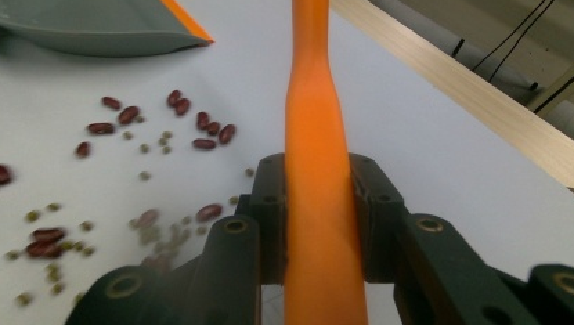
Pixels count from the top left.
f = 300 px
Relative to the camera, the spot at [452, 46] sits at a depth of 1657 mm.
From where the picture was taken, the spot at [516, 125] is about 290 mm away.
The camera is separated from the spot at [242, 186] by 184 mm.
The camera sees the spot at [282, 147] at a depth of 207 mm.
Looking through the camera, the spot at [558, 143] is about 284 mm away.
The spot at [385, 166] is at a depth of 209 mm.
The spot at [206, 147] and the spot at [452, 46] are 1871 mm apart.
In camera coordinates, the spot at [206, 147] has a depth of 194 mm.
